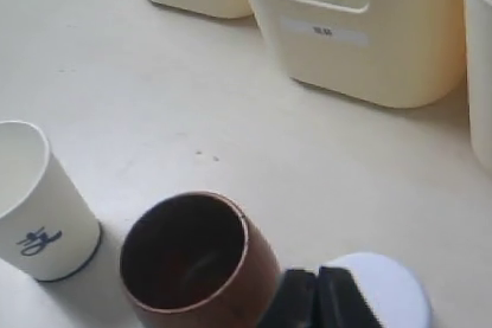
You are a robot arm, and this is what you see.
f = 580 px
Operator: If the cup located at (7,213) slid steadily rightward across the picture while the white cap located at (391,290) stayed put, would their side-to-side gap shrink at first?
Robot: yes
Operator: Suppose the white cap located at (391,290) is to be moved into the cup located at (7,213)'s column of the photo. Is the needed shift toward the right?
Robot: no
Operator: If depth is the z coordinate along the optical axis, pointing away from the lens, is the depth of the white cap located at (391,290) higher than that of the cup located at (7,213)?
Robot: no
